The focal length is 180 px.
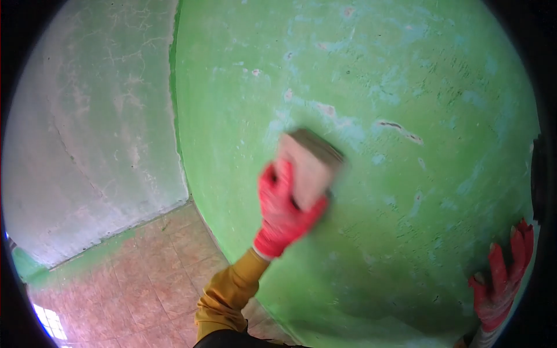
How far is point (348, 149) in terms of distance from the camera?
22.8 cm

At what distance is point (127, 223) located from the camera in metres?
1.331

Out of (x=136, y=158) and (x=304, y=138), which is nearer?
(x=304, y=138)

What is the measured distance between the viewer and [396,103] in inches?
5.90

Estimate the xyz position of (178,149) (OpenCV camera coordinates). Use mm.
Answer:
(-779, -243, 1298)

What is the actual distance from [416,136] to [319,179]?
5.55 inches

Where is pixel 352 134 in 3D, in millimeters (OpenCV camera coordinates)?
(103, -59, 213)

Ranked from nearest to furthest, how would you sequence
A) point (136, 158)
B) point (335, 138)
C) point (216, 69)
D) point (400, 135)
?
point (400, 135), point (335, 138), point (216, 69), point (136, 158)

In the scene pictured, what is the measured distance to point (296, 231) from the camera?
0.275m

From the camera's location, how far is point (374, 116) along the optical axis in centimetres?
17.8

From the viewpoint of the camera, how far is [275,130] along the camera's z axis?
13.07 inches

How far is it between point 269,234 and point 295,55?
29.6 cm

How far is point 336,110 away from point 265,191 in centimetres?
17.0

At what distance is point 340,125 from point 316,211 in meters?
0.134

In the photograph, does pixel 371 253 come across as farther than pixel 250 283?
No

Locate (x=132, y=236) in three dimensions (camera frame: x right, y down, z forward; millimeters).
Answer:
(-1544, 631, 1420)

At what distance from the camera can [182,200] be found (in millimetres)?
1727

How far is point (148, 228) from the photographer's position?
152.3cm

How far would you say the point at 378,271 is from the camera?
9.54 inches

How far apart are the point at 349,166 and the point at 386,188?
6.3cm

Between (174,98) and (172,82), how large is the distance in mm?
131

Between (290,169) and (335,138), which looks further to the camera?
(290,169)

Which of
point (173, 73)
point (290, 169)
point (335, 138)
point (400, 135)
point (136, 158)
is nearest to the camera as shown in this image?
point (400, 135)
